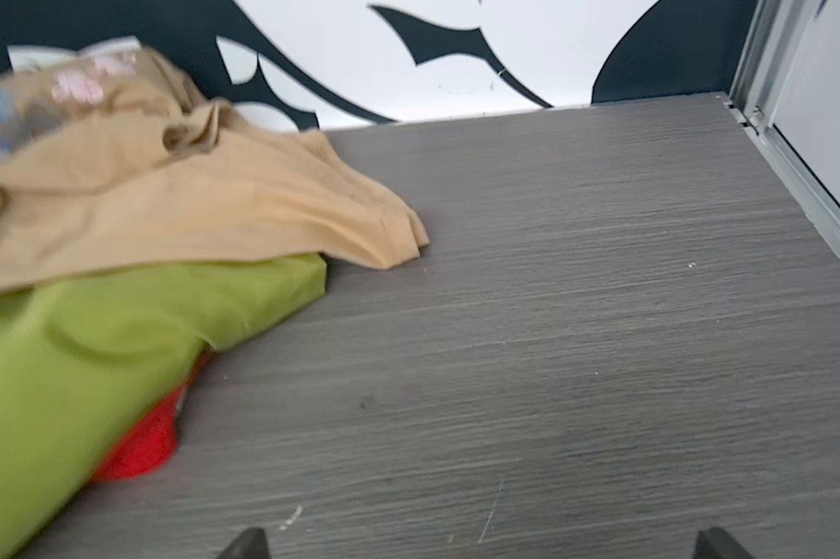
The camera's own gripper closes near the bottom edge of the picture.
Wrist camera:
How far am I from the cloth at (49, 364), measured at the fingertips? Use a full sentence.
The Euclidean distance from the gripper fingertips to the cloth at (49, 364) is 250 millimeters.
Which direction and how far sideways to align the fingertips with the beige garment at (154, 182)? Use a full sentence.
Measured left/right from the fingertips, the beige garment sits 201 millimeters left.
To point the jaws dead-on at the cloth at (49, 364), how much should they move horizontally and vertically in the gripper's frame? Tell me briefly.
The gripper should go 204 millimeters left and 59 millimeters down.
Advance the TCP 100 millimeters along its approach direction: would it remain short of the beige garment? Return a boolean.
True
